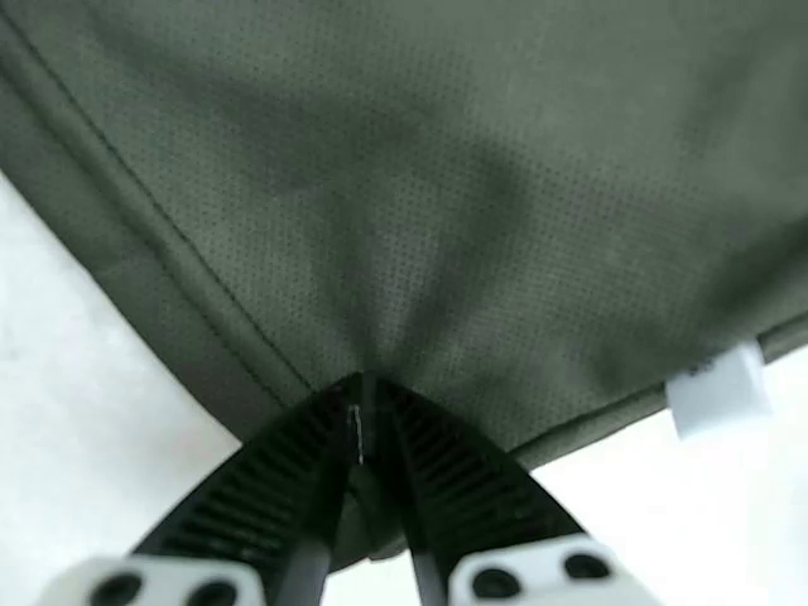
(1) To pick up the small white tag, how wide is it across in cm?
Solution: Roughly 1.3 cm.
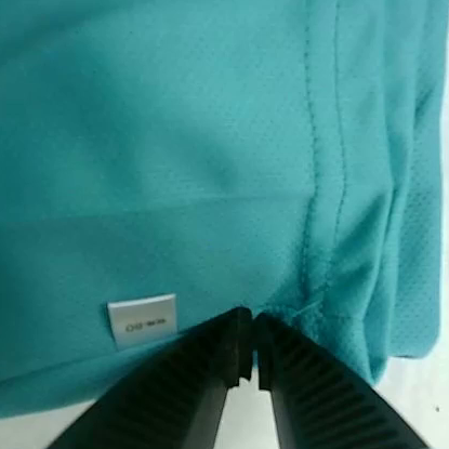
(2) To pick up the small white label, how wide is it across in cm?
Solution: Roughly 1.1 cm.
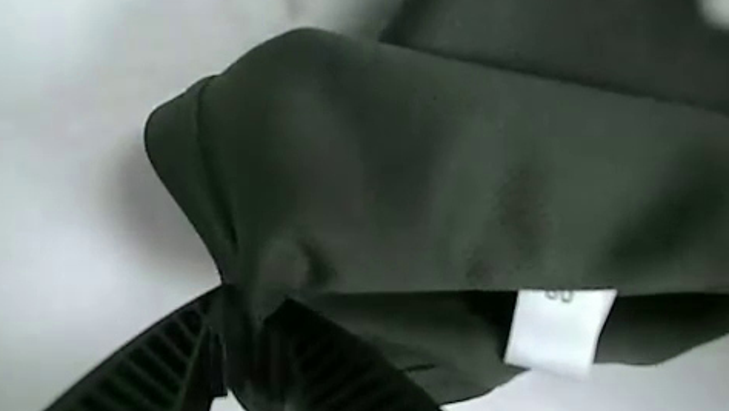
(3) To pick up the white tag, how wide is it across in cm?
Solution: Roughly 2.0 cm.
